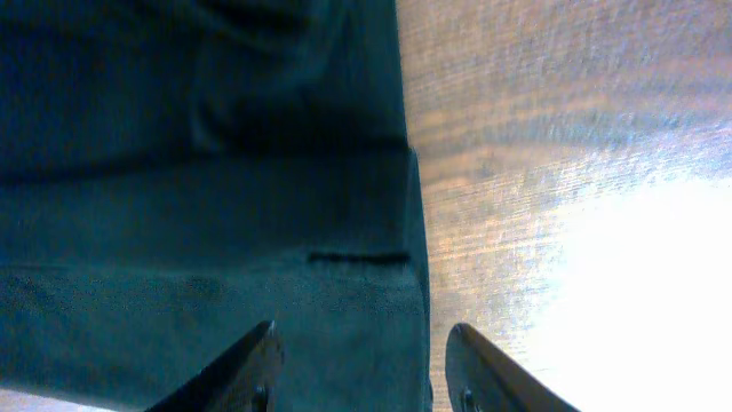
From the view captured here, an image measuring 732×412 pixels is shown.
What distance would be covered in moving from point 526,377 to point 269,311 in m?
0.128

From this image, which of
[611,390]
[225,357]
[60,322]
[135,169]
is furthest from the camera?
[60,322]

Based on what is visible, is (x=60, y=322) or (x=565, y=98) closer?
(x=565, y=98)

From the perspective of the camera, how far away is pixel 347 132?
5.67 inches

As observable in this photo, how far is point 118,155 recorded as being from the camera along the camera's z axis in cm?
17.7

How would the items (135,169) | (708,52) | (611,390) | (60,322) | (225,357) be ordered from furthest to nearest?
(60,322), (135,169), (611,390), (708,52), (225,357)

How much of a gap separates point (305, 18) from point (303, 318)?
12.2 centimetres

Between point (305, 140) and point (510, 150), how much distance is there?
0.077 m

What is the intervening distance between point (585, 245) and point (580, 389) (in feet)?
0.182

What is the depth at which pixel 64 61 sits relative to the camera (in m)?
0.175

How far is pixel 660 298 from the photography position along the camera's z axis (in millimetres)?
124

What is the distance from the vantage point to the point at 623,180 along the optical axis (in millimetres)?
121

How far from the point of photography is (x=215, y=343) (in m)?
0.183

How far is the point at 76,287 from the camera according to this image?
20.4cm

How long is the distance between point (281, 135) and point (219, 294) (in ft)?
0.274

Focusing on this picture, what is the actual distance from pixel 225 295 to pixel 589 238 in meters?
0.154

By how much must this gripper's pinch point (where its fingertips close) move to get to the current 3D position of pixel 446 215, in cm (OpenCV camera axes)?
(3.2, -3.1, 4.6)

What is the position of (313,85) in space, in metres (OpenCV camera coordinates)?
(-0.019, -0.046, 0.143)

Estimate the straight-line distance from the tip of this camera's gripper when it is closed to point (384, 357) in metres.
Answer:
0.069

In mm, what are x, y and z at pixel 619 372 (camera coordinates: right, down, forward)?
(92, 60, 132)

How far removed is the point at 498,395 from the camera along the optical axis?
63 millimetres

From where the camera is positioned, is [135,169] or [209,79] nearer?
[209,79]

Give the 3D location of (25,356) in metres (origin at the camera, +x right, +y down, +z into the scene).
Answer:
(-0.211, 0.095, 0.231)

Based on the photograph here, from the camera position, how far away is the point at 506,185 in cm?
13.3

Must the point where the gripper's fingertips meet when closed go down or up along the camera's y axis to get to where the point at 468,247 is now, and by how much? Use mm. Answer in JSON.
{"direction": "up", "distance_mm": 18}

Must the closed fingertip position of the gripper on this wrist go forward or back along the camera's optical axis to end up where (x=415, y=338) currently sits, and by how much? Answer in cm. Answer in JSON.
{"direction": "forward", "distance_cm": 5.6}

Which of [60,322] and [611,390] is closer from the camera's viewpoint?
[611,390]
